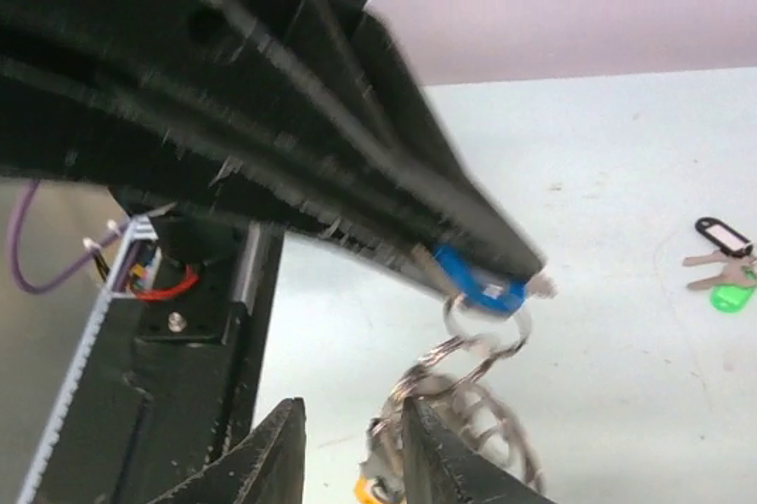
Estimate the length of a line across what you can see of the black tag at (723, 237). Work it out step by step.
Physical span: about 4.6 cm
Edge pixels: (699, 220), (747, 254)
Span in pixels = sqrt((747 - 699)^2 + (254 - 220)^2) = 59 px
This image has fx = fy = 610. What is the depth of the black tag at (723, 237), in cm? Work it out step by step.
Distance from the camera = focal length * physical span / span in pixels = 610 * 4.6 / 59 = 47.6 cm
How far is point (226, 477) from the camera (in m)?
0.093
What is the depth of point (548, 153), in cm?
56.2
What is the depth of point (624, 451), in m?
0.387
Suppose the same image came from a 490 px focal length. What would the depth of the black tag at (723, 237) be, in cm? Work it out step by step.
Distance from the camera = focal length * physical span / span in pixels = 490 * 4.6 / 59 = 38.2 cm
